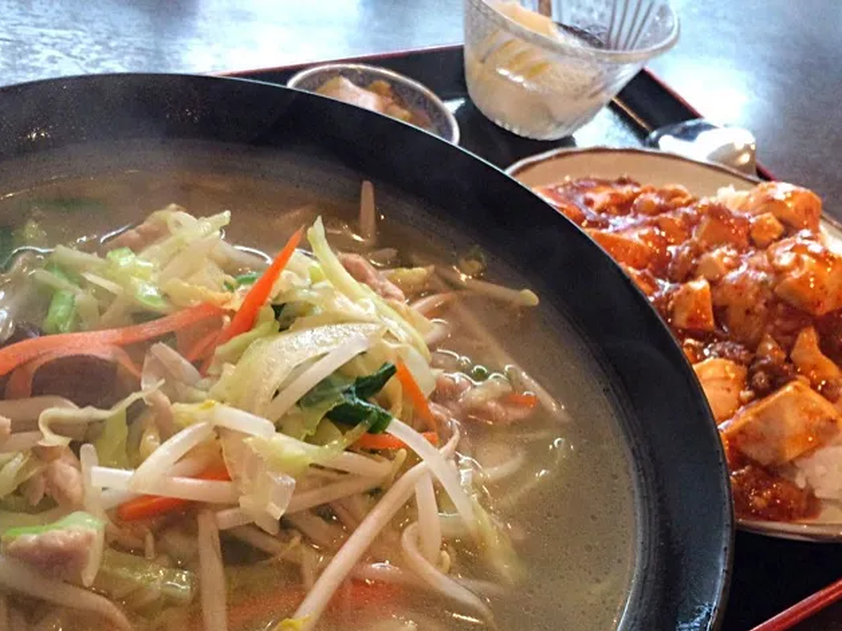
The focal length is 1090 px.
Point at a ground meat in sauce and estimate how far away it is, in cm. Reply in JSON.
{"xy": [740, 299], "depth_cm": 38.4}
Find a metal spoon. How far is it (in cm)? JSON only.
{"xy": [708, 144], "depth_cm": 48.5}
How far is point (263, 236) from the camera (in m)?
0.336
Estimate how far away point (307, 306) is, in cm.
28.8
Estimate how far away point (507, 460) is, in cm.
30.0
